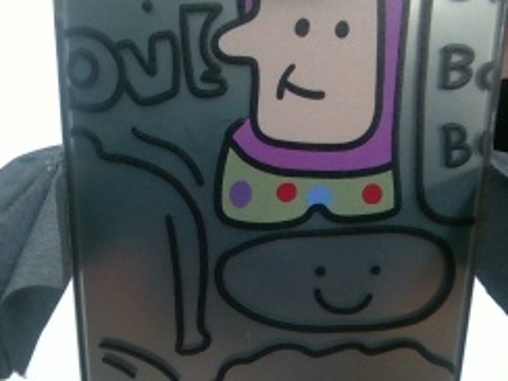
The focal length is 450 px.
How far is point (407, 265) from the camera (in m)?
0.08
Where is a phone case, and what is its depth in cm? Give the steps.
Pixel: (275, 209)
Edges: (71, 199), (475, 199)
Size in the image = 475 - 71 = 404 px
Physical size ≈ 7.1 cm
Depth = focal length · physical size / size in the image = 450 · 7.1 / 404 = 7.9 cm
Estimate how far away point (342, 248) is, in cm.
8.0
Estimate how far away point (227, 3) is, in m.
0.07
